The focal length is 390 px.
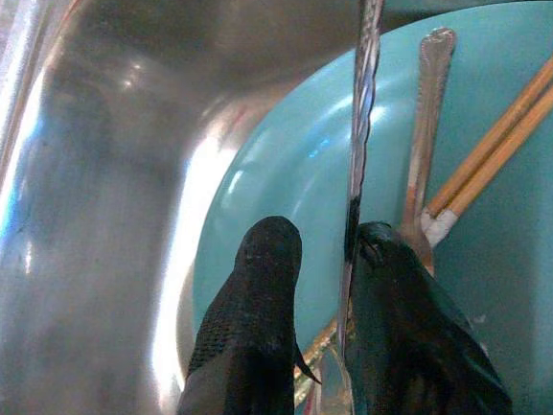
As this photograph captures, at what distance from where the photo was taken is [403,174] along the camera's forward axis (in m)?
0.163

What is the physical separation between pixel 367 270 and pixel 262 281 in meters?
0.025

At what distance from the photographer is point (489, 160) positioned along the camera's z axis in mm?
133

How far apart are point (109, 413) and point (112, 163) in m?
0.192

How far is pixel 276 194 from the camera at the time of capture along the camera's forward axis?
21.9cm

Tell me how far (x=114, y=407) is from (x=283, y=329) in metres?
0.296

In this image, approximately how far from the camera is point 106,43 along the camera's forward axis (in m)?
0.270

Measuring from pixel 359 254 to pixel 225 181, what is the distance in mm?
146

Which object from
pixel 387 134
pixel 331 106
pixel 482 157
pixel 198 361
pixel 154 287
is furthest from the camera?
pixel 154 287

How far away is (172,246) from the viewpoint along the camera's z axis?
0.337 m

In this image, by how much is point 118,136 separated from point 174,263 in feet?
0.374

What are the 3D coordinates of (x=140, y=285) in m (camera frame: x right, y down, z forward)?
(-0.115, 0.066, 0.329)

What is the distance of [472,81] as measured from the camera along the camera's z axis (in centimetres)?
14.6

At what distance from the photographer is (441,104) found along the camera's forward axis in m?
0.155

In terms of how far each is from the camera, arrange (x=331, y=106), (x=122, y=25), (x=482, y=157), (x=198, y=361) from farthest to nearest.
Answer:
(x=122, y=25)
(x=331, y=106)
(x=482, y=157)
(x=198, y=361)

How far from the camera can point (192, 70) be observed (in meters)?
0.298

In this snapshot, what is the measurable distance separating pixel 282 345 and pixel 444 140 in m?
0.120

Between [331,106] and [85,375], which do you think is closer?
[331,106]

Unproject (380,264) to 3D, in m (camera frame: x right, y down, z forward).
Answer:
(0.021, 0.012, 0.079)

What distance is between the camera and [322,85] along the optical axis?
0.213 metres

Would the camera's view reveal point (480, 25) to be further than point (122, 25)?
No

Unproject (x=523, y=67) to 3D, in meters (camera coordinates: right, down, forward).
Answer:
(0.088, -0.050, 0.132)
